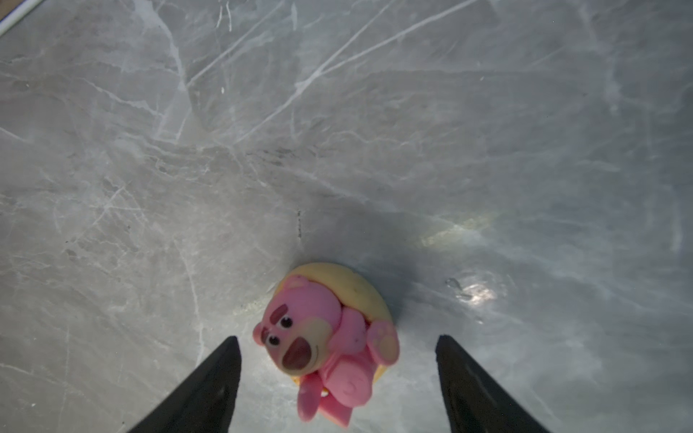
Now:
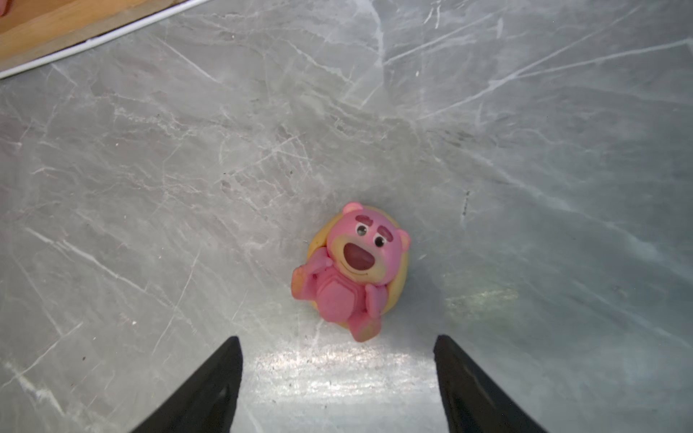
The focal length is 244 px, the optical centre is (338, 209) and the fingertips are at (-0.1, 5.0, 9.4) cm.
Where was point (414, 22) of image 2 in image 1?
[206, 28]
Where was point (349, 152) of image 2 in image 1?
[177, 194]
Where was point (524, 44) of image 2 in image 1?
[322, 32]
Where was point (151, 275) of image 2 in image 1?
[32, 357]
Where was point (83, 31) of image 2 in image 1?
out of view
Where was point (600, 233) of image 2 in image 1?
[428, 229]
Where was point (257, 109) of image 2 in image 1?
[76, 165]
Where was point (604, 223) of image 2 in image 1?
[430, 218]
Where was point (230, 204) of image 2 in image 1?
[82, 272]
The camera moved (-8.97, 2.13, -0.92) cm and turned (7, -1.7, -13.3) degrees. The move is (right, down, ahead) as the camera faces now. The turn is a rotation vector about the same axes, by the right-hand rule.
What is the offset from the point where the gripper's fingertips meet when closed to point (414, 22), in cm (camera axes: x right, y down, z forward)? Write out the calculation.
Same point in image 1: (206, 28)
Lens distortion: small
With the camera's turn undone = (206, 28) rotated by (-7, 1.7, 13.3) degrees = (263, 51)
Disparity in x = 263 − 414 = -151 px
Pixels from centre = 263 − 338 = -75 px
Depth = (focal length × move right − pixels from centre × move ahead) ÷ disparity = (244 × (-8.97) − (-75) × (-0.92)) ÷ (-151) = (-2188.68 − 69) ÷ (-151) = -2257.68 ÷ (-151) = 15.0 cm
Right of the camera ≈ 4.7 cm
Down from the camera ≈ -10.8 cm
From the fingertips = (right, down, depth) − fingertips = (4.7, -10.8, 15.0) − (-0.1, 5.0, 9.4) = (4.8, -15.8, 5.6) cm
Between the fingers? no
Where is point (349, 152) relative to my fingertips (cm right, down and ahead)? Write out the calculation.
Same point in image 1: (177, 194)
Lens distortion: small
With the camera's turn undone = (177, 194) rotated by (-7, 1.7, 13.3) degrees = (193, 189)
Disparity in x = 193 − 349 = -156 px
Pixels from centre = 193 − 338 = -145 px
Depth = (focal length × move right − pixels from centre × move ahead) ÷ disparity = (244 × (-8.97) − (-145) × (-0.92)) ÷ (-156) = (-2188.68 − 133.4) ÷ (-156) = -2322.08 ÷ (-156) = 14.9 cm
Right of the camera ≈ 0.7 cm
Down from the camera ≈ -3.2 cm
From the fingertips = (right, down, depth) − fingertips = (0.7, -3.2, 14.9) − (-0.1, 5.0, 9.4) = (0.8, -8.2, 5.5) cm
Between the fingers? no
